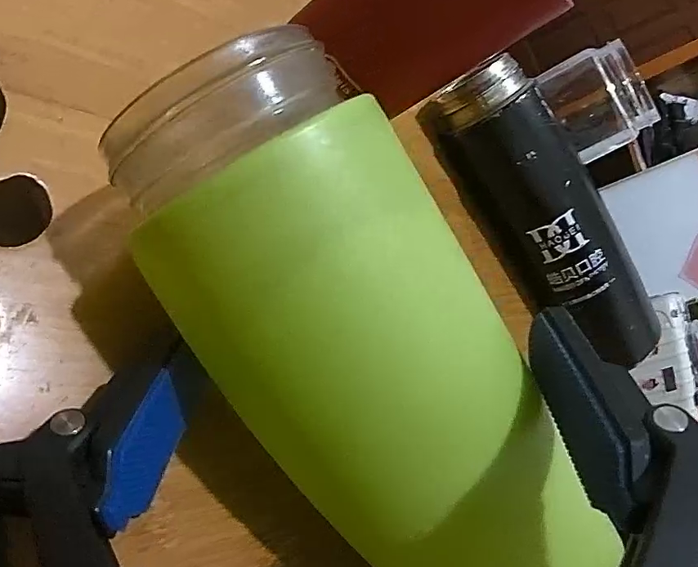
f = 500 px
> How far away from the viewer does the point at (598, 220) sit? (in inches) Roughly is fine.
Approximately 10 inches.
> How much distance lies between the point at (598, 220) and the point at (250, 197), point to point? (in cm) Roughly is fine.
About 24 centimetres.
